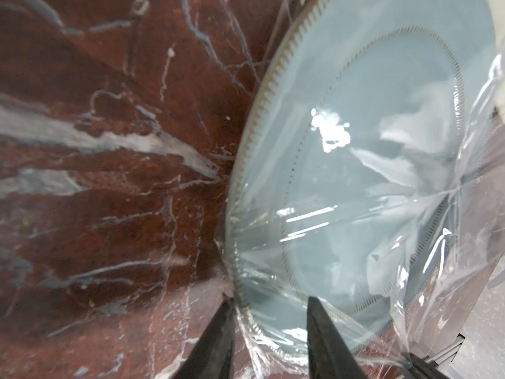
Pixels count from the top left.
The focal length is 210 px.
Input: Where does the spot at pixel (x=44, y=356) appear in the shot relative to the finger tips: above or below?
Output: below
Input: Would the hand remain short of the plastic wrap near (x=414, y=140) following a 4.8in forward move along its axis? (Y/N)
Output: N
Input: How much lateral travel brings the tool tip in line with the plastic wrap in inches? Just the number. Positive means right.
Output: 3.4
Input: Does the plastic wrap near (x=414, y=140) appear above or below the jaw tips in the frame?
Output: above
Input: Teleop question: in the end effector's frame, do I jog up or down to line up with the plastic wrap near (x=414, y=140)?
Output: up
